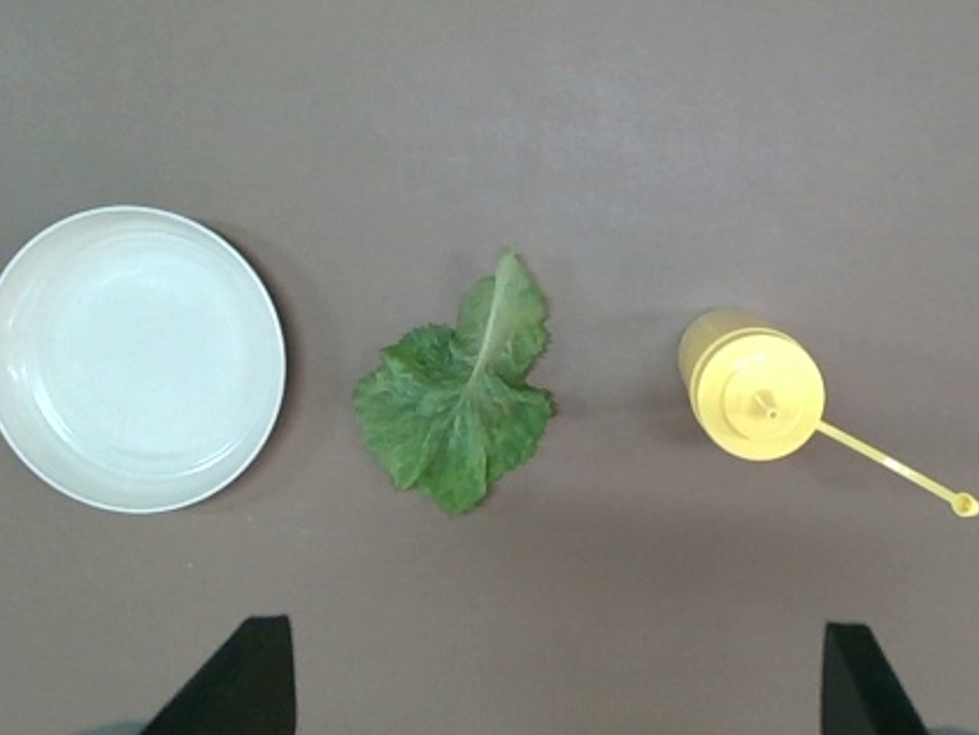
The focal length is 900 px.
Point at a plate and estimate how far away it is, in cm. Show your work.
Location: (133, 343)
Opposite edges: (132, 208), (132, 510)
Size in the image = 510 - 208 = 302 px
Real size ≈ 19.7 cm
Distance = focal length × real size / size in the image = 900 × 19.7 / 302 = 58.7 cm
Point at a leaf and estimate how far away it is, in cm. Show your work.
Location: (452, 417)
Opposite edges: (382, 466), (547, 333)
Size in the image = √((547 - 382)² + (466 - 333)²) = 212 px
Real size ≈ 14.0 cm
Distance = focal length × real size / size in the image = 900 × 14.0 / 212 = 59.4 cm
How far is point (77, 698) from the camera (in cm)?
61.6
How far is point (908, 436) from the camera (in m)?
0.597
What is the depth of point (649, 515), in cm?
60.3
